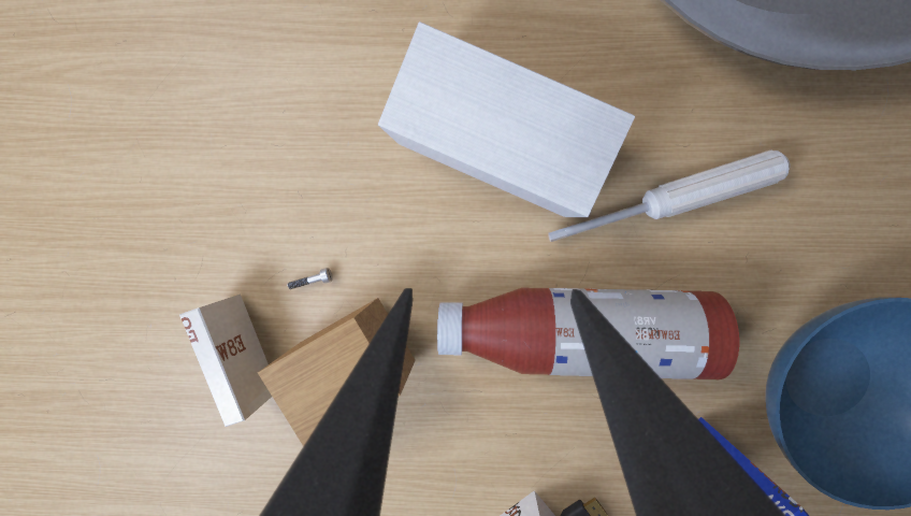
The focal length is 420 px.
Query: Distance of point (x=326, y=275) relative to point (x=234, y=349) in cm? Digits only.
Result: 7
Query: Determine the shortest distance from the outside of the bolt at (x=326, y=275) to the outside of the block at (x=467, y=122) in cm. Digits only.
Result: 9
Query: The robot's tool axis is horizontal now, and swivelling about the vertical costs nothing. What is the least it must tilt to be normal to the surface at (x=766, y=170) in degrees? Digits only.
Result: 83
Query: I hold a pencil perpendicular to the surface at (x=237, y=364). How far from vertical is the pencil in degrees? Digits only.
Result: 90
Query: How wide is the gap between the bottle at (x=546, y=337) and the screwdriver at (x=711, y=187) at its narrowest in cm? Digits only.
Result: 3
